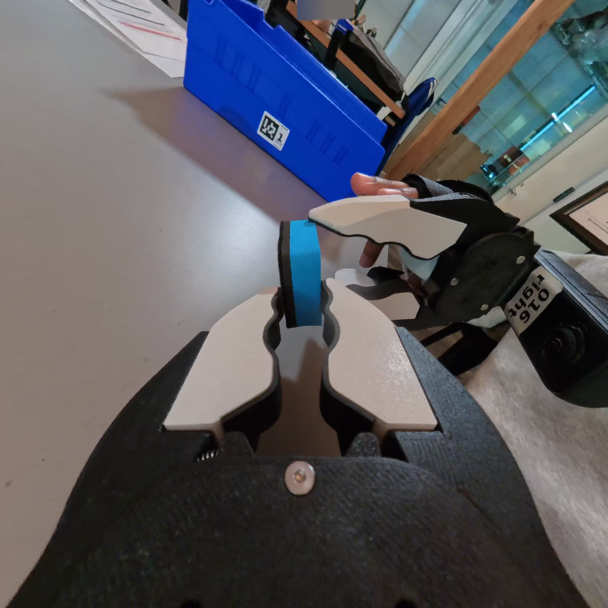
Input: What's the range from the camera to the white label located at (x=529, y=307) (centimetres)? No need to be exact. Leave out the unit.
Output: 16
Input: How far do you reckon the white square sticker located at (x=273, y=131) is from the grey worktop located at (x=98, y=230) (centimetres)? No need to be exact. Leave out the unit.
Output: 27
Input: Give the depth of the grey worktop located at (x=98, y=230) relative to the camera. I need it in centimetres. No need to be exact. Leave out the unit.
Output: 17
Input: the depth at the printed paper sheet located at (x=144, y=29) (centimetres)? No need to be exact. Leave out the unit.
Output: 37
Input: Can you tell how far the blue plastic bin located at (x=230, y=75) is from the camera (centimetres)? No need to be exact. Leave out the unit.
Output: 32
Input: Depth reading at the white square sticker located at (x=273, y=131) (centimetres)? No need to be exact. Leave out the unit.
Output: 35
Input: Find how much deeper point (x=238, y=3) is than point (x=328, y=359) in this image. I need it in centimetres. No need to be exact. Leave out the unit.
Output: 27
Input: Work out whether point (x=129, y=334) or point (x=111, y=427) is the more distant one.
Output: point (x=129, y=334)
